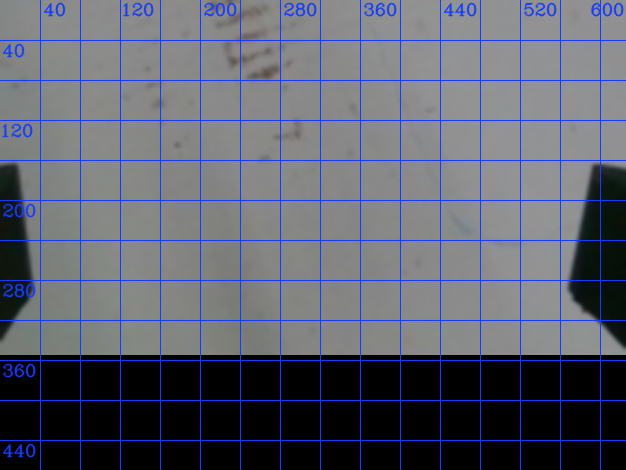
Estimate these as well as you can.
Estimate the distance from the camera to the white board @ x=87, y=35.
26.8 centimeters
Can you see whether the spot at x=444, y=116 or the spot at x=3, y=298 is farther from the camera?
the spot at x=444, y=116
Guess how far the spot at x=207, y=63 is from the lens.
27.7 centimeters
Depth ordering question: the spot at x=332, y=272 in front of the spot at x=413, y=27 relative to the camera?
yes
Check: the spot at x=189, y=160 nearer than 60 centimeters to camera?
yes
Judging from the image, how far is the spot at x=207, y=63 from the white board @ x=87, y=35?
6.2 centimeters
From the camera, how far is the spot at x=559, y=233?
29.0 centimeters
